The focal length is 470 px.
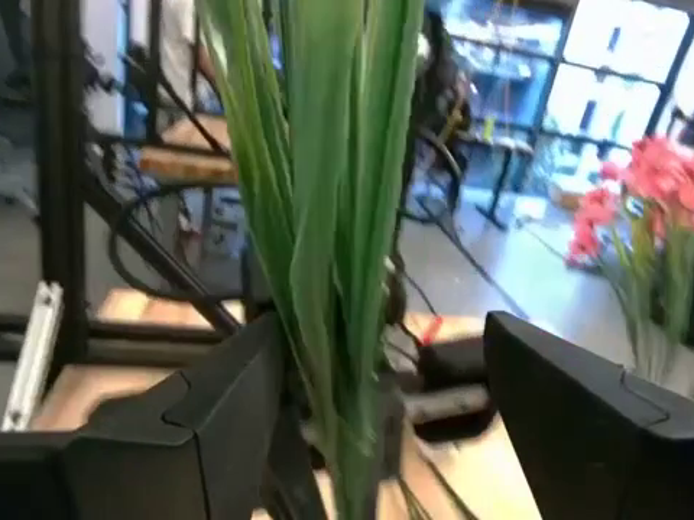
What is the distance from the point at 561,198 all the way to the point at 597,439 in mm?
5377

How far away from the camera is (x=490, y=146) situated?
4608mm

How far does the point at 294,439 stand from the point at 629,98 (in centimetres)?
559.0

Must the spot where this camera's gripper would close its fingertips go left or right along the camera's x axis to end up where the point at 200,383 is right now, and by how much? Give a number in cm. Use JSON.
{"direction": "left", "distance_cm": 3.3}

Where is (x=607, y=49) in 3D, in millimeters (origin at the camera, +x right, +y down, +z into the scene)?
(2562, -2065, 4511)

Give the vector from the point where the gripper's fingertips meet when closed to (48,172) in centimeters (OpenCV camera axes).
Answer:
(-31.0, -10.5, 35.7)

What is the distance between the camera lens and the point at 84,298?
0.535 meters

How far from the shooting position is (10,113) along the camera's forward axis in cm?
283.7

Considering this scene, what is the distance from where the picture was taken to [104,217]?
49.8cm

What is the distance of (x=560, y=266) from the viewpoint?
388.8 cm

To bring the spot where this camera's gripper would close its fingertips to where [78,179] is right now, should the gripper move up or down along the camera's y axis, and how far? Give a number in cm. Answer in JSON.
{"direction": "up", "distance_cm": 9.9}

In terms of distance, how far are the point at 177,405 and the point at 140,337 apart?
1.993 ft

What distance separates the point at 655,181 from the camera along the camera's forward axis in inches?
14.66

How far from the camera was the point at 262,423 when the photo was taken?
86 mm

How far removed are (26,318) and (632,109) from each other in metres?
5.523

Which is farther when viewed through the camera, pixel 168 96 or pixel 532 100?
pixel 532 100

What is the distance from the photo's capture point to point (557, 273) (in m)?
3.685

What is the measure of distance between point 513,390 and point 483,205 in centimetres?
494.7

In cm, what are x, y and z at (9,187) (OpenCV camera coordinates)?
(-213.8, -46.3, 295.4)

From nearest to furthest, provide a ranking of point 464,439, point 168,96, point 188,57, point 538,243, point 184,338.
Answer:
point 464,439
point 184,338
point 168,96
point 188,57
point 538,243

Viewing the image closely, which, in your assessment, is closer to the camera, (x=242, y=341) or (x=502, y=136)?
(x=242, y=341)

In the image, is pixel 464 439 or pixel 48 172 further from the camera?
pixel 48 172

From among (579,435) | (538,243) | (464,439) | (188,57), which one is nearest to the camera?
(579,435)

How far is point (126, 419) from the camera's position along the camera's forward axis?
0.060 meters

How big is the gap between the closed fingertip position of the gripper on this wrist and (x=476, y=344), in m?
0.137

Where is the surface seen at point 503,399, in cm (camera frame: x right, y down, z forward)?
(3.2, 2.9, 9.6)

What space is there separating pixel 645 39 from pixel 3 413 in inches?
224.78
